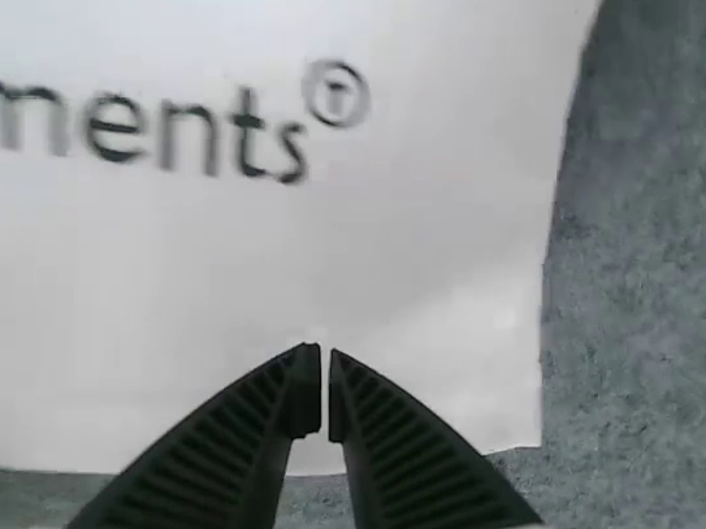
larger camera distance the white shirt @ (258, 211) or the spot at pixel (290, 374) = the white shirt @ (258, 211)
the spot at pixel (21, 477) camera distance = 0.208 m
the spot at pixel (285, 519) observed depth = 0.232 m
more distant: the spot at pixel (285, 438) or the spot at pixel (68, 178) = the spot at pixel (68, 178)
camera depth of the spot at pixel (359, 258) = 0.202 m
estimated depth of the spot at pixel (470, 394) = 0.226 m
